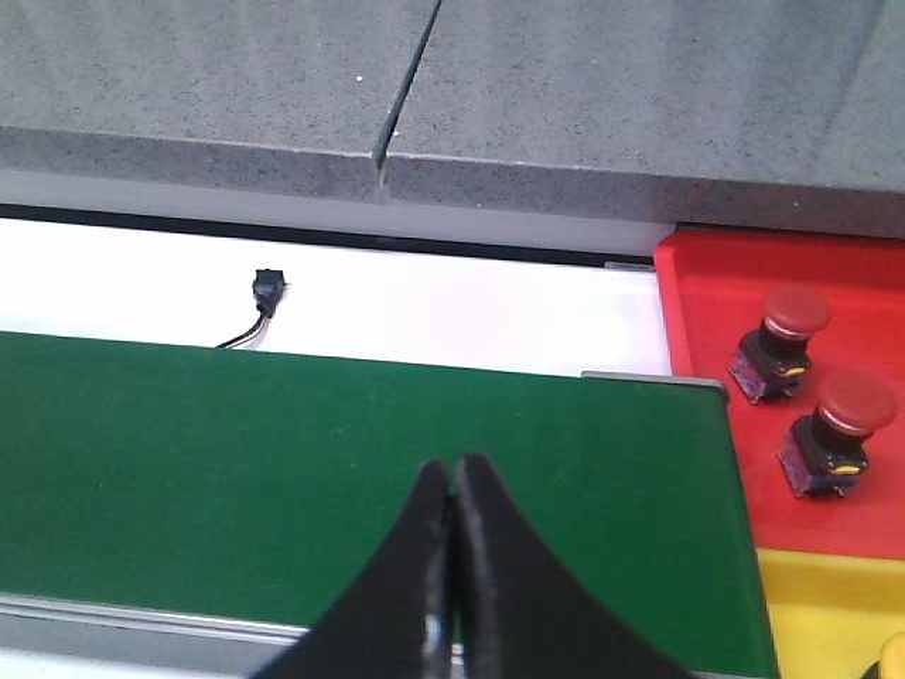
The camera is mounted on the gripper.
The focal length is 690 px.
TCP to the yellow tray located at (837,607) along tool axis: 7.5 inches
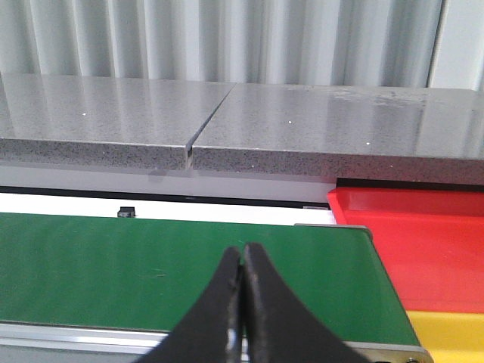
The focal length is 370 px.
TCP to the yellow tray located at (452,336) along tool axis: 6.2 inches
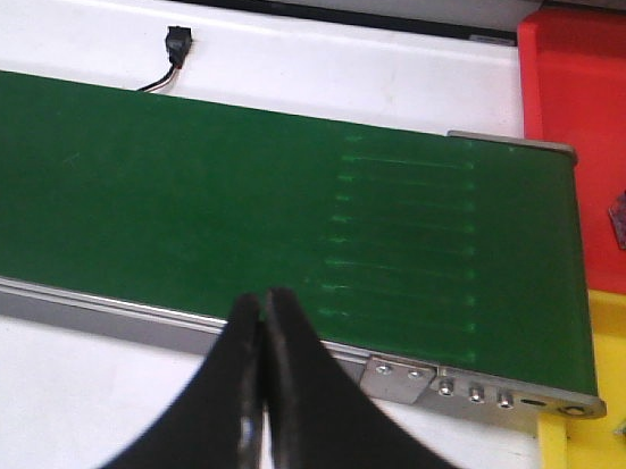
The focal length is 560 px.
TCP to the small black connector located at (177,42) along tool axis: 16.1 inches
